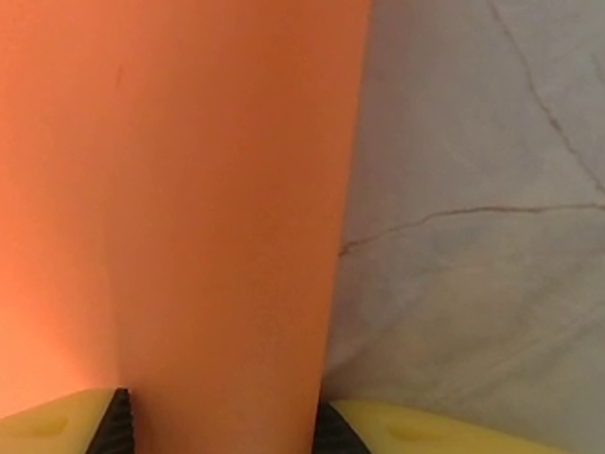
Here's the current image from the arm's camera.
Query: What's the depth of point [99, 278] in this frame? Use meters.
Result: About 0.093 m.
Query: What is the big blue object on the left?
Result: It's orange, not blue; it looks like a smooth sheet.
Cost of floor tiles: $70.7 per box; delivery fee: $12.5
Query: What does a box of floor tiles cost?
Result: $70.7 per box
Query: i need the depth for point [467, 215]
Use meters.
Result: About 0.073 m.
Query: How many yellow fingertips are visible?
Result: There are two yellow fingertips.
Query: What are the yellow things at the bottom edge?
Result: They are the gripper's fingers.
